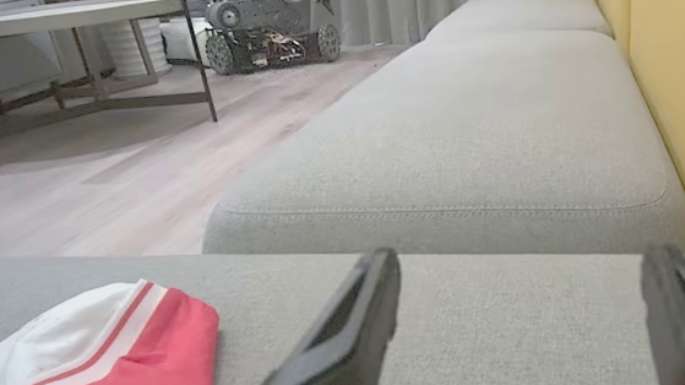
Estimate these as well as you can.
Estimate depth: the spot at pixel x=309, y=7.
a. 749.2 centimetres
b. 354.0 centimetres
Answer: b
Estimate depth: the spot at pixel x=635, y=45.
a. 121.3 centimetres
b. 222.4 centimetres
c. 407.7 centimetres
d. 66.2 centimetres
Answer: a
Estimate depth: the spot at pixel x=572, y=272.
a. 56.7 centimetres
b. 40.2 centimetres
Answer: b
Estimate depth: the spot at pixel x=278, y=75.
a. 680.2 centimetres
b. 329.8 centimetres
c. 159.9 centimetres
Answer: b
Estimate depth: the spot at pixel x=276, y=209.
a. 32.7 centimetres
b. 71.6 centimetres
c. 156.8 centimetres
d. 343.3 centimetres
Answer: b
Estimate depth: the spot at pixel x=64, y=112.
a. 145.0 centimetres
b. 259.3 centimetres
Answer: b
